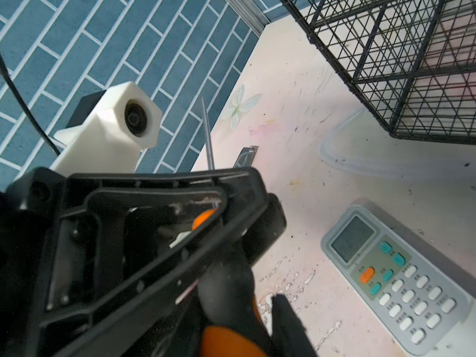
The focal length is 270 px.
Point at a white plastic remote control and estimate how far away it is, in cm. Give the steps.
Location: (457, 343)
Edge pixels: (393, 337), (445, 275)
Size in the image = √((445 - 393)² + (337 - 275)²) = 81 px
Real size ≈ 5.3 cm
Distance from the camera = focal length × real size / size in the image = 270 × 5.3 / 81 = 17.7 cm
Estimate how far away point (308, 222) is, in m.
0.298
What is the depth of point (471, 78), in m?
0.241
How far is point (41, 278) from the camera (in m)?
0.079
